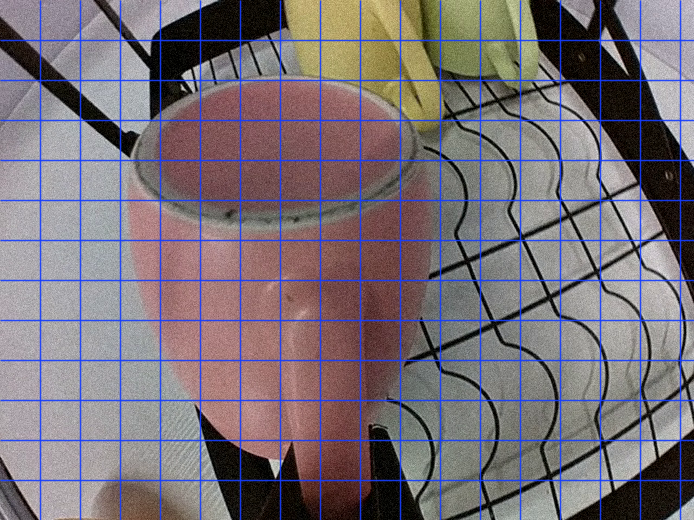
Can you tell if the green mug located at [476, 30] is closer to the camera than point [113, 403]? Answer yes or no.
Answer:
yes
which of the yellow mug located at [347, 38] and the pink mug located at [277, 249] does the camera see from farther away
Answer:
yellow mug
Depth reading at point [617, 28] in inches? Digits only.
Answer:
5.4
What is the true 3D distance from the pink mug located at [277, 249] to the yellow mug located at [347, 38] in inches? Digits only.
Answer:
6.3
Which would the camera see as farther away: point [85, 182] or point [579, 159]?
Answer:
point [85, 182]
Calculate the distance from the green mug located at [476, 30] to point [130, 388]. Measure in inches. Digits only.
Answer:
12.8
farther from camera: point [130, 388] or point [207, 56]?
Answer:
point [207, 56]
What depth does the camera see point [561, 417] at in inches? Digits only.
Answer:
6.6
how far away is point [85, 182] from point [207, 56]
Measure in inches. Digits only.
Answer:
6.4
